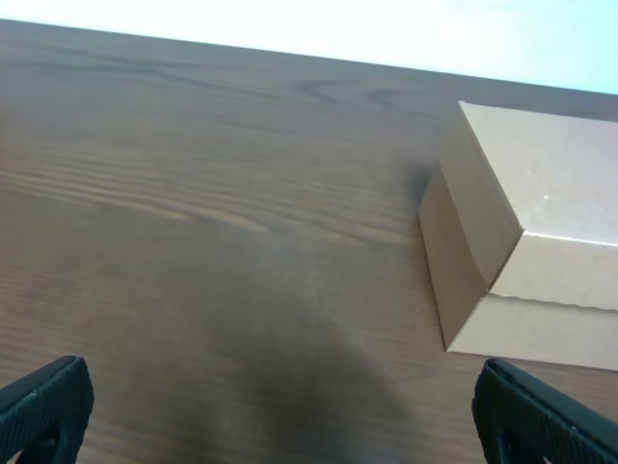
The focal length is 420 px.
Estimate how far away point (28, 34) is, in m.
0.562
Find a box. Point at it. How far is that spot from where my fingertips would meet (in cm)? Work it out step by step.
Where the fingertips would meet: pixel (276, 380), depth ≈ 9.5 cm
Box: pixel (555, 208), depth ≈ 19.9 cm
Ahead = object depth - fingertip depth = 19.9 - 9.5 = 10.4 cm
Right of the fingertips ≈ 13.3 cm
Down from the fingertips ≈ -4.6 cm
Straight-line distance = √(ahead² + right² + down²) = √(10.4² + 13.3² + (-4.6)²) = 17.5 cm
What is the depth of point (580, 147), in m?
0.246
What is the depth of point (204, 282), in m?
0.285
